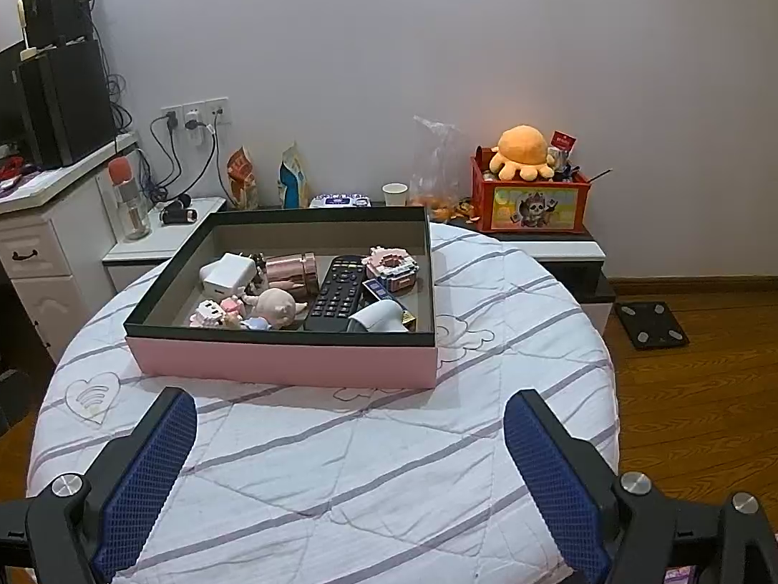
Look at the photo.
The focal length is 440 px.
Determine the physical width of the shallow dark-rimmed box at (162, 341). Tell me briefly.
Side to side, the width of the shallow dark-rimmed box at (162, 341) is about 301 mm.
Guess how far the black remote is from the lens. Tell me briefly.
Seen from the camera, the black remote lies at a depth of 453 mm.
